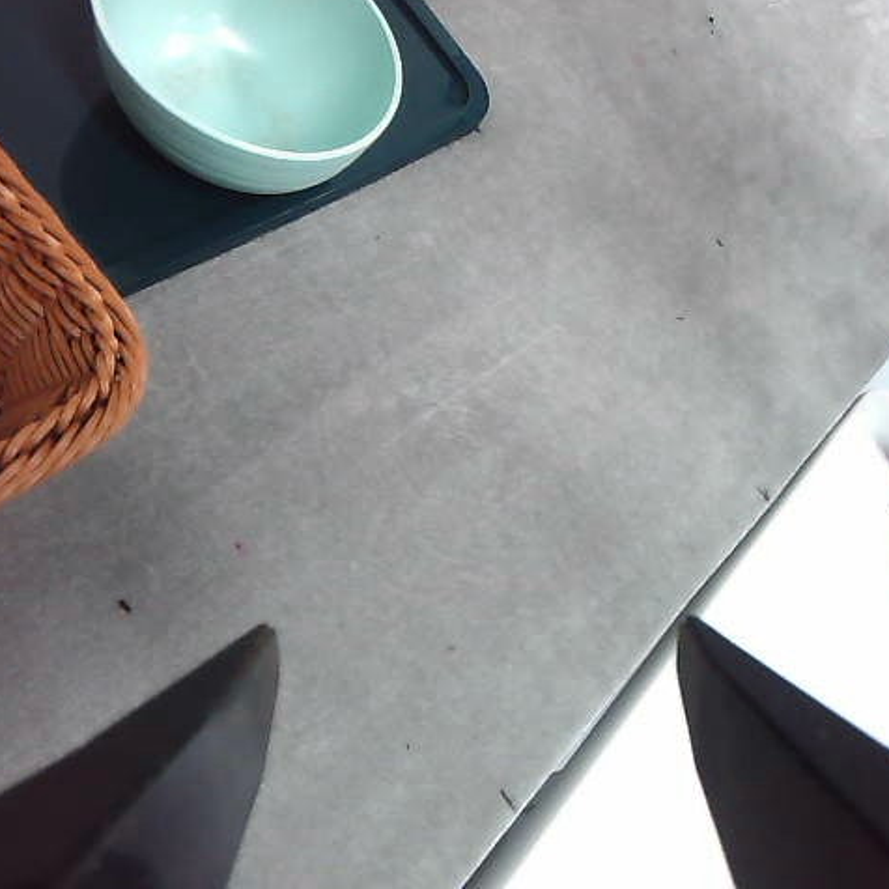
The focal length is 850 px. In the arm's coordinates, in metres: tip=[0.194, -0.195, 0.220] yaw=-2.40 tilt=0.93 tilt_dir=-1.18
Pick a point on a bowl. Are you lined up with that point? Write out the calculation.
Bowl: at (262, 90)
Spot straight below the gripper: (237, 790)
Offset right in the image ≈ -0.031 m (measured in the arm's xy plane; from this camera angle, the point appears right of the landing spot)
Offset up in the image ≈ 0.295 m
Image right, in the arm's axes = (cos(yaw), sin(yaw)) = (cos(-2.40), sin(-2.40)) = (-0.737, -0.675)
Image up, in the arm's axes = (-sin(yaw), cos(yaw)) = (0.675, -0.737)
Move = offset right · image right + offset up · image up = -0.031 · (-0.737, -0.675) + 0.295 · (0.675, -0.737) = (0.222, -0.196) m
Goal = tip + move = (0.194, -0.195) + (0.222, -0.196) = (0.416, -0.391) m
Length of the move = √(0.222² + (-0.196)²) = 0.296 m
Lined up (within 0.02 m)? 0.296 ≥ 0.02, so no
